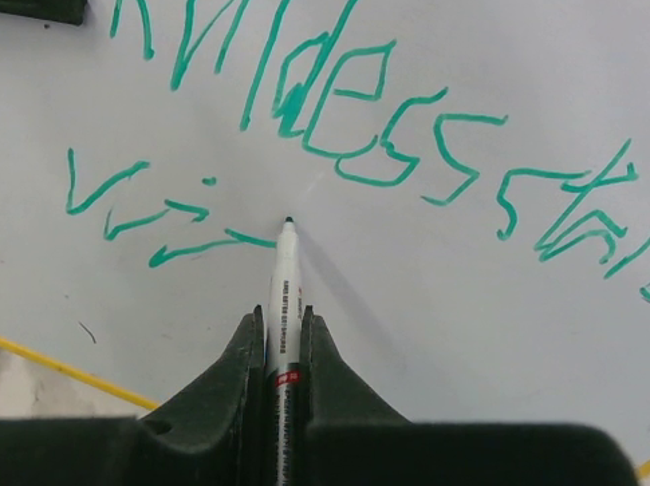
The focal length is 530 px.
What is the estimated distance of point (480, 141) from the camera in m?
0.179

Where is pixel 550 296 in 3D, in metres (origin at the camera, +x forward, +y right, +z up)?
(0.206, 0.088, -0.021)

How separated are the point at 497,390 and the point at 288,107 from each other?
0.150 m

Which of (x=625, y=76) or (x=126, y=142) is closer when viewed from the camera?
(x=625, y=76)

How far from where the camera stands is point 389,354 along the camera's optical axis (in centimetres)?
22.7

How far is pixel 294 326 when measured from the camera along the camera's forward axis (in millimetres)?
142

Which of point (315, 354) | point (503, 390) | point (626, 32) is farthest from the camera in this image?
point (503, 390)

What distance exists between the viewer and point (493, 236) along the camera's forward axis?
196 millimetres

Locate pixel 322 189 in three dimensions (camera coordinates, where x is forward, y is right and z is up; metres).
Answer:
(0.193, -0.001, 0.019)

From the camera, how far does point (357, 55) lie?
0.554 feet

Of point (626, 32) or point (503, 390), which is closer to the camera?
point (626, 32)

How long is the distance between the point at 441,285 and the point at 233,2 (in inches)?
4.95

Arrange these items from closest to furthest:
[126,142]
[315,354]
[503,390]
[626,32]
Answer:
[315,354] → [626,32] → [126,142] → [503,390]

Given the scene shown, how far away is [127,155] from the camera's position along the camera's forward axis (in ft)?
0.637

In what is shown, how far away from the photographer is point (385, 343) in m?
0.224

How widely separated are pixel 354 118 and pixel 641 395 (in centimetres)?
17.3

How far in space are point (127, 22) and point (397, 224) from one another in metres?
0.115

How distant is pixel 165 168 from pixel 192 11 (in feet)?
0.184

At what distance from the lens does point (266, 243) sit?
206mm

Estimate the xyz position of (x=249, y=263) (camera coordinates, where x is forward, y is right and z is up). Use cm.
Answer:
(21.1, -3.0, -0.8)

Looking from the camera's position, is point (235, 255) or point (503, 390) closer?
point (235, 255)

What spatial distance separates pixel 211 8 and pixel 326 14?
3.6 cm

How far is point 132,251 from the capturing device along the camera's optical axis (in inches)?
8.45
